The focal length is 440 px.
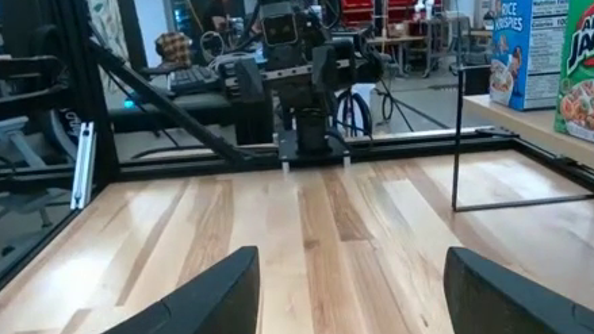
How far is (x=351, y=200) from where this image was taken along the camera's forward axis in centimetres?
61.7

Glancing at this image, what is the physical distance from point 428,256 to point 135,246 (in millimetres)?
335

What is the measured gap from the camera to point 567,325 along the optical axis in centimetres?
6.4

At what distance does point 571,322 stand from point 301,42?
578 millimetres

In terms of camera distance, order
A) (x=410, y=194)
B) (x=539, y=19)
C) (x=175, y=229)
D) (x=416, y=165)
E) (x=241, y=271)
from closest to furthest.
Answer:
(x=241, y=271) → (x=539, y=19) → (x=175, y=229) → (x=410, y=194) → (x=416, y=165)

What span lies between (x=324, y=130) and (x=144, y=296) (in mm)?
449

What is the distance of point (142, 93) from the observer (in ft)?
2.422

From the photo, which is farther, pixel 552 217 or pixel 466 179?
pixel 466 179

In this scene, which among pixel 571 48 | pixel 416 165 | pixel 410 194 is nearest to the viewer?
pixel 571 48

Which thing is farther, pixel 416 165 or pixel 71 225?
pixel 416 165

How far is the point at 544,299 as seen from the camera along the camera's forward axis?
0.073 meters

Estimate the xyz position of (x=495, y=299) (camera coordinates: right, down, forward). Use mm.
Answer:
(37, 25, 79)

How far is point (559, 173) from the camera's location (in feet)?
2.180

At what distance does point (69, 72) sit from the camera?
70.9cm

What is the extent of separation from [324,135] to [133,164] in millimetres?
345

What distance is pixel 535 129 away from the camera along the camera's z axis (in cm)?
36.3

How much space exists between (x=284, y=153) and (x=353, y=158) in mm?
124

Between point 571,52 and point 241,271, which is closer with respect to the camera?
point 241,271

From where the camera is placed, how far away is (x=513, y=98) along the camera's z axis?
0.431 m

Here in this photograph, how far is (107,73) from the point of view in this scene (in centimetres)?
73.7

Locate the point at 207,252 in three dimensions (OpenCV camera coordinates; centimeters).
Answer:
(-10.1, 9.7, 49.8)

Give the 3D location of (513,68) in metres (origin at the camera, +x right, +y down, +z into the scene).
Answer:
(0.213, -0.097, 0.428)

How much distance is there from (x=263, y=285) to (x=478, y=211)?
0.305 meters
